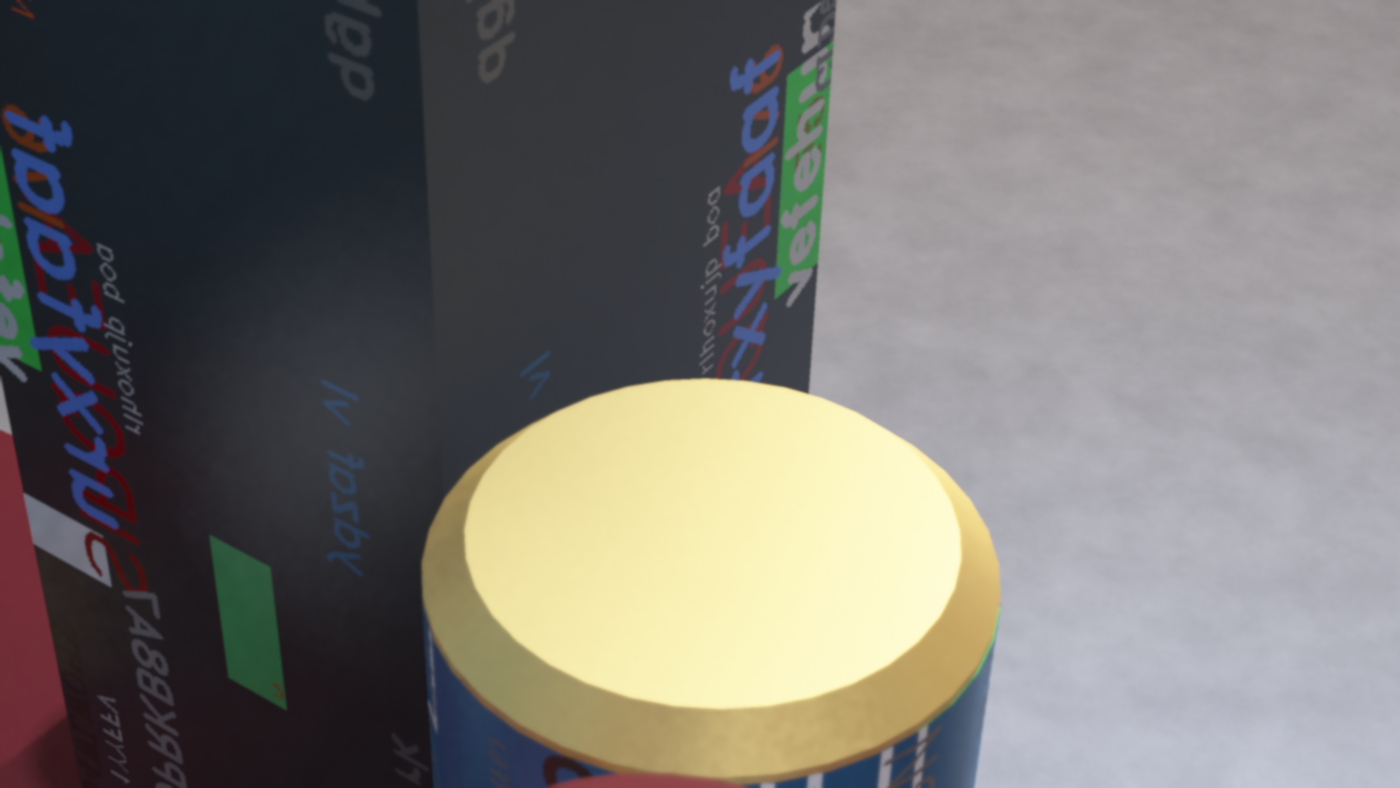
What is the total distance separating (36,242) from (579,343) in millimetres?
63

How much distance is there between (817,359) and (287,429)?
5.210ft

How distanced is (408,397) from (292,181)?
0.025m

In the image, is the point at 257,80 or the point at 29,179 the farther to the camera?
the point at 29,179

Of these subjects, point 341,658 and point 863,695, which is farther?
point 341,658

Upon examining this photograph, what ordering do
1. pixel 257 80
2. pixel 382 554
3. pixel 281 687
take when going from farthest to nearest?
pixel 281 687
pixel 382 554
pixel 257 80

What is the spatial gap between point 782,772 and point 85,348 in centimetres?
11.3

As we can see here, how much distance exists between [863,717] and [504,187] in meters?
0.067

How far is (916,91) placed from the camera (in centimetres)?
216.3

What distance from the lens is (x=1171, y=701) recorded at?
1.549 metres

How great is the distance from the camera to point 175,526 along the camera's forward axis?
0.277 metres

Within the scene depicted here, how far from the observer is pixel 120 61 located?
0.237 meters

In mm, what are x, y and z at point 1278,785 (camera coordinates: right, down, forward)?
(368, 249, 1493)

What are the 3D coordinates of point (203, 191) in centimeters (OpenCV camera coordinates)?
(-5.1, -2.1, 24.0)

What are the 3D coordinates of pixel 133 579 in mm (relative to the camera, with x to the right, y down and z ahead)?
(-70, 23, 289)

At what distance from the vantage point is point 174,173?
24.1cm

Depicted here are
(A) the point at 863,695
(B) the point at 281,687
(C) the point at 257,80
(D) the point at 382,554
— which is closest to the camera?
(A) the point at 863,695

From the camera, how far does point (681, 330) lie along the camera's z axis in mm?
274

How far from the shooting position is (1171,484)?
172.6 centimetres

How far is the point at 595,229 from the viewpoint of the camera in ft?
0.815

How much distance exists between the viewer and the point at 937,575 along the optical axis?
0.686 ft

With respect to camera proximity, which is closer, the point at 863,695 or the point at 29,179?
the point at 863,695

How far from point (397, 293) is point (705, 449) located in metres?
0.035
